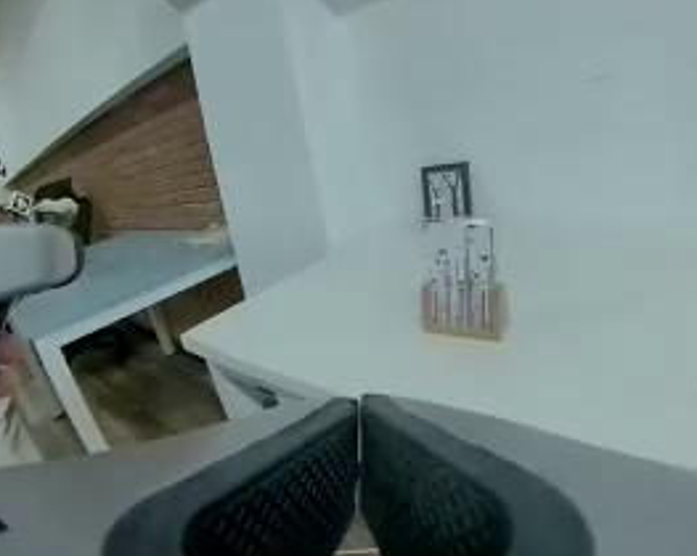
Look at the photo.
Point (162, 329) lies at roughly 221.7 cm from the camera.
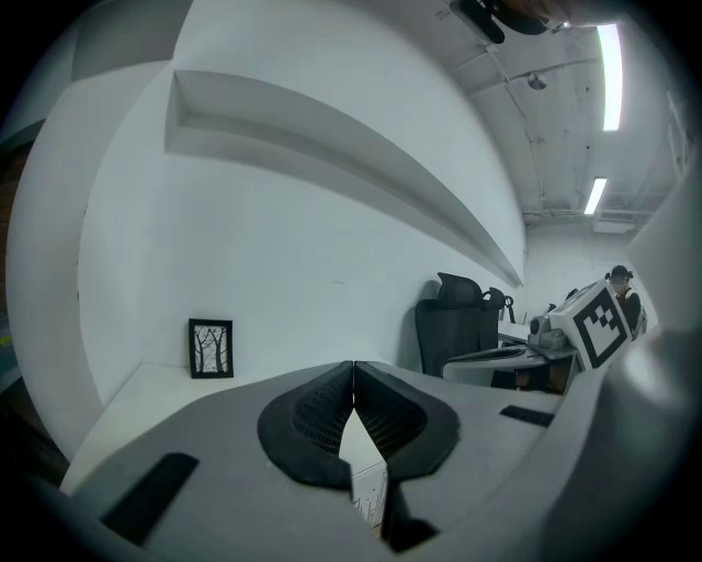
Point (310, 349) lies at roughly 49.4 cm from the camera.
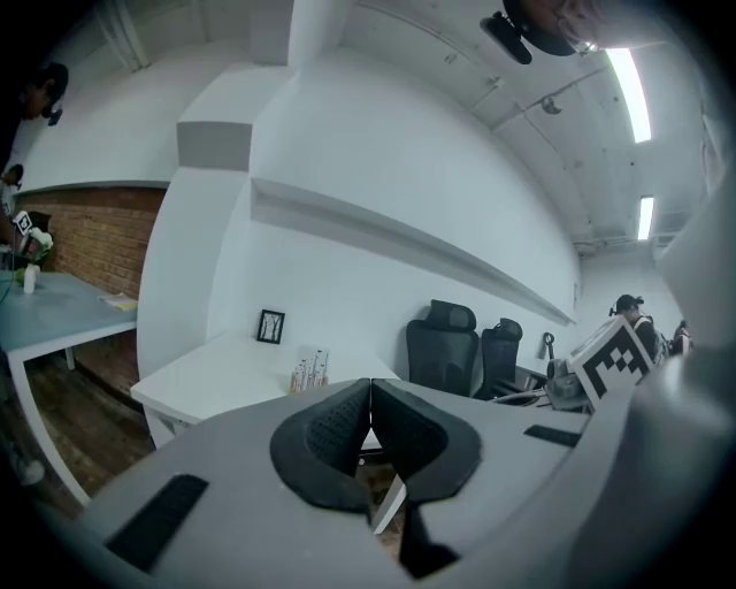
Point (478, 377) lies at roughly 113.3 cm from the camera.
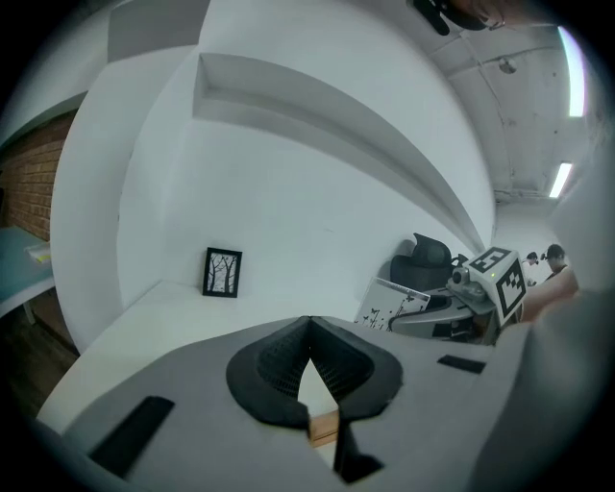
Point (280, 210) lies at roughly 48.1 cm from the camera.
